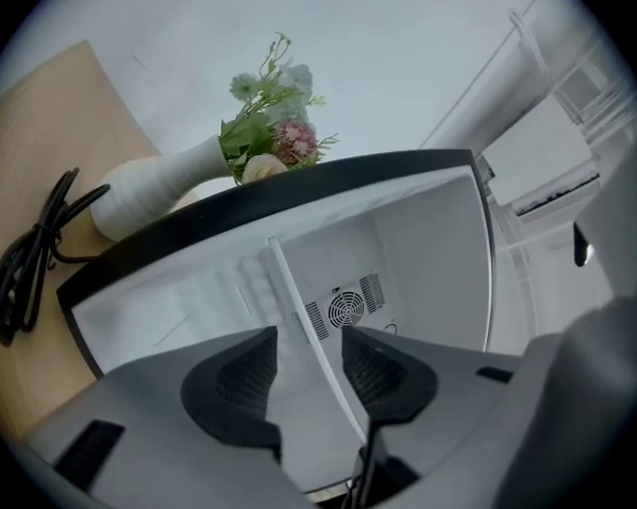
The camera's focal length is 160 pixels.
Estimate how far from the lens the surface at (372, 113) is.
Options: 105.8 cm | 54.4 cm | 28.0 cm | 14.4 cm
54.4 cm
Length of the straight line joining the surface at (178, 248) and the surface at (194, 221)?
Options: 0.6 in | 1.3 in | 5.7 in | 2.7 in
0.6 in
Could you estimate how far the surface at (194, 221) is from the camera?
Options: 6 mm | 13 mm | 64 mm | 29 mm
64 mm
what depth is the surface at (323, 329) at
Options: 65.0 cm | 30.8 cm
30.8 cm
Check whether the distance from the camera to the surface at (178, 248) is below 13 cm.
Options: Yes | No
Yes
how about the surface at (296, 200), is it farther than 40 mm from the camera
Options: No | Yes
Yes
